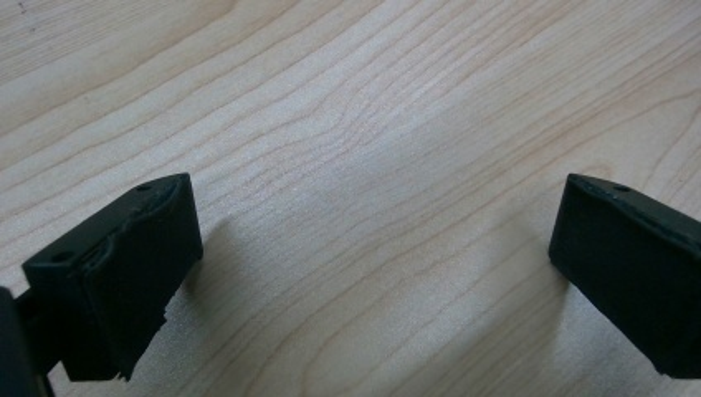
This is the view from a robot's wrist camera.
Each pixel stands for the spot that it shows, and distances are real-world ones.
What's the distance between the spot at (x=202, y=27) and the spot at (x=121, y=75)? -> ~3.2 centimeters
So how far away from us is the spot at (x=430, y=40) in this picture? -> ~12.4 centimeters
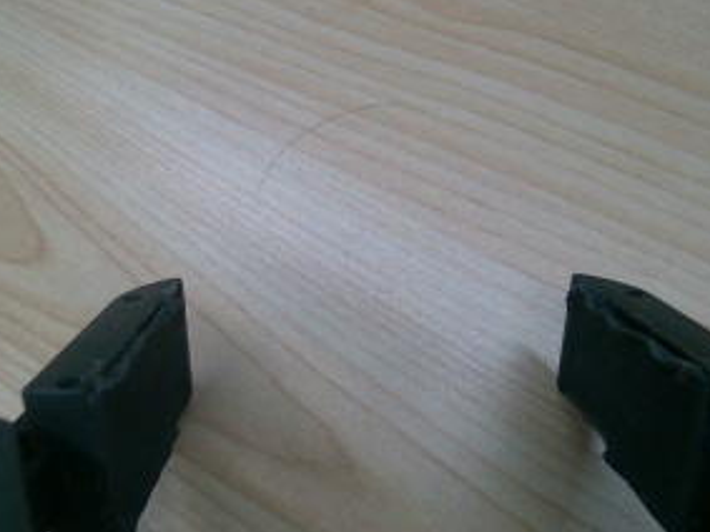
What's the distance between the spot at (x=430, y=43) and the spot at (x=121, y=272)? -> ~10.5 centimeters
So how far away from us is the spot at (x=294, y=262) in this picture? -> ~12.0 centimeters
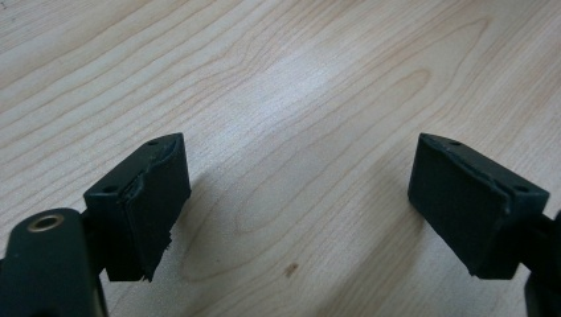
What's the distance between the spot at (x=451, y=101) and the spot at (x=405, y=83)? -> ~2.0 centimeters
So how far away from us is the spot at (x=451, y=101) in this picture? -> ~12.1 centimeters
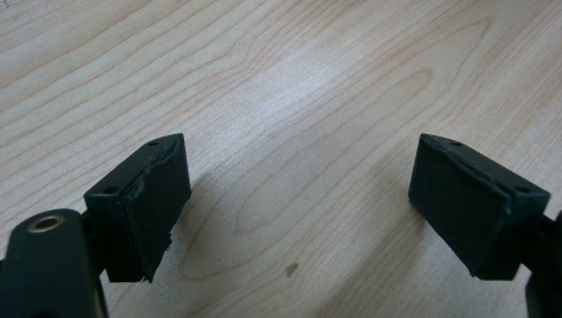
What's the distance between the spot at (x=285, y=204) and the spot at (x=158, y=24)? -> ~10.8 centimeters
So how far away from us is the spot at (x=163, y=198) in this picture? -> ~7.6 centimeters
